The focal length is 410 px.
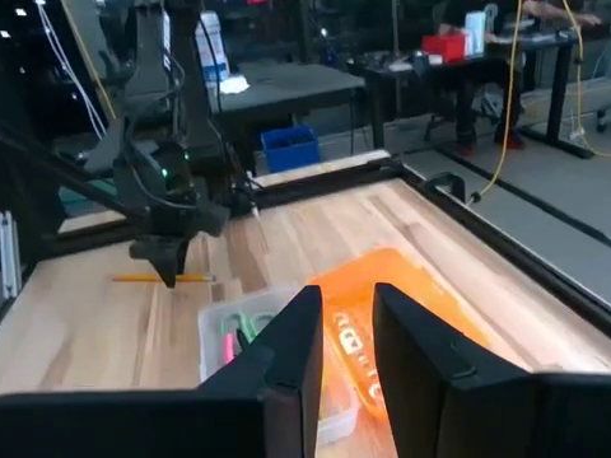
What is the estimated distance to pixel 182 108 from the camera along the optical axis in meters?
0.541

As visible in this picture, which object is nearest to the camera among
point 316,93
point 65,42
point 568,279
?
point 568,279

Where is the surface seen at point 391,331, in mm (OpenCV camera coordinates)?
(17, 21, 82)

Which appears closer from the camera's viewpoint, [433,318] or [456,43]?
[433,318]

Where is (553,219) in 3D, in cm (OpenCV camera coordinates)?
(135.3, -5.2, 223.5)

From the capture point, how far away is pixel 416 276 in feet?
1.629

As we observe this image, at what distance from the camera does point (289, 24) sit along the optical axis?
3244mm

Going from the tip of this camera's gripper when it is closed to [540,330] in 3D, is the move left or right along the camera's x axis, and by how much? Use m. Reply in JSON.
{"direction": "right", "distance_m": 0.247}

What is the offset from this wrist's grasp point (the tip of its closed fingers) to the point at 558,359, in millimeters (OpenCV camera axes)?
(245, 114, 304)

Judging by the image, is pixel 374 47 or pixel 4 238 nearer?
pixel 4 238

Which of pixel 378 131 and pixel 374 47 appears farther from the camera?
pixel 374 47

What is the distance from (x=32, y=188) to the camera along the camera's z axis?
2.401ft

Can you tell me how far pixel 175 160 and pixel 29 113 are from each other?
3.332m

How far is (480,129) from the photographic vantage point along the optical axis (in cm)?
359.9

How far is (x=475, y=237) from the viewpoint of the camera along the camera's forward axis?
24.77 inches

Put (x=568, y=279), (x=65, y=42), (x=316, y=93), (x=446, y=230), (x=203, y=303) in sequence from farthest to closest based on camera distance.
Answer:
(x=65, y=42)
(x=316, y=93)
(x=446, y=230)
(x=203, y=303)
(x=568, y=279)

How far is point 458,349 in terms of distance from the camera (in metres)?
0.068

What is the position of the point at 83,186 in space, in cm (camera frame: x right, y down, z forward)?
(-39.6, -7.6, 73.0)

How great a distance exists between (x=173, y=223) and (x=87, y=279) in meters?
0.234

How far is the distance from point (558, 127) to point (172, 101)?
3365 mm

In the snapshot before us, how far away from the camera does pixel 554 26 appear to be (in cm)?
264.5

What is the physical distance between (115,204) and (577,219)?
7.570ft

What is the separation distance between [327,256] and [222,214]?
0.571 ft

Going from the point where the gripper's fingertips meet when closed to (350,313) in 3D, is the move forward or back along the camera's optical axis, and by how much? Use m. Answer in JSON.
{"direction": "forward", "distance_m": 0.402}

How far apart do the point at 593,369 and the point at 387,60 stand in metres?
2.484

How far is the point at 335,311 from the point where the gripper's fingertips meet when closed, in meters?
0.420

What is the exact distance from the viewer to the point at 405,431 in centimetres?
7.8
